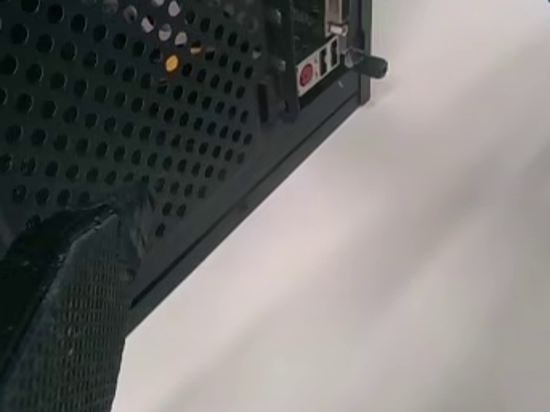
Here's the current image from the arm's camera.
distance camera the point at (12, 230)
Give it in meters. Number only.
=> 0.172
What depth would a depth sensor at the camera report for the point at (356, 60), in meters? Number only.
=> 0.289
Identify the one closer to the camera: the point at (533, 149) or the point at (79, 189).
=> point at (79, 189)
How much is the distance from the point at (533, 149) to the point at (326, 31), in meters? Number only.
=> 0.106
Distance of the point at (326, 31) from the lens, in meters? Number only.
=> 0.261
